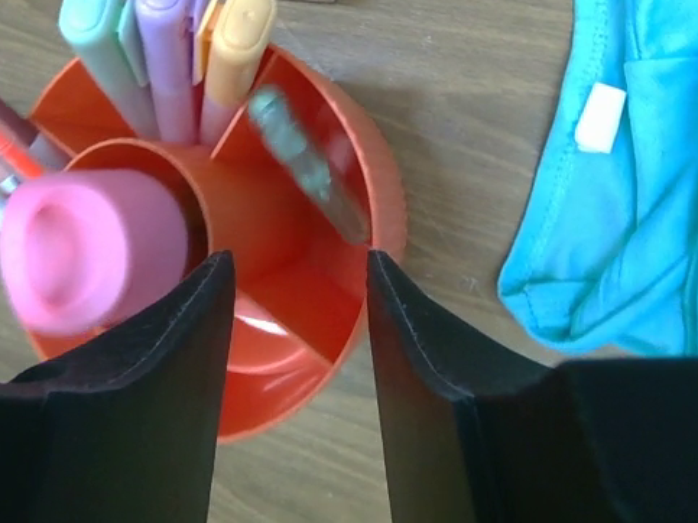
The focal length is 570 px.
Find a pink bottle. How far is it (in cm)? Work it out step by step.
Position in the image: (94, 241)
Opposite edges: (0, 273), (182, 218)
Span in the image = √((182 - 0)² + (273 - 218)²) = 190 px
Physical span ≈ 4.7 cm
Distance = focal length · physical span / span in the image = 570 · 4.7 / 190 = 14.1 cm
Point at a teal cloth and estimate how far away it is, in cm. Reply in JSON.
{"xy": [646, 249], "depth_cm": 22.4}
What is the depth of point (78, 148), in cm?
21.4
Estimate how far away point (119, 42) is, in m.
0.164
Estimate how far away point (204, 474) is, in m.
0.103
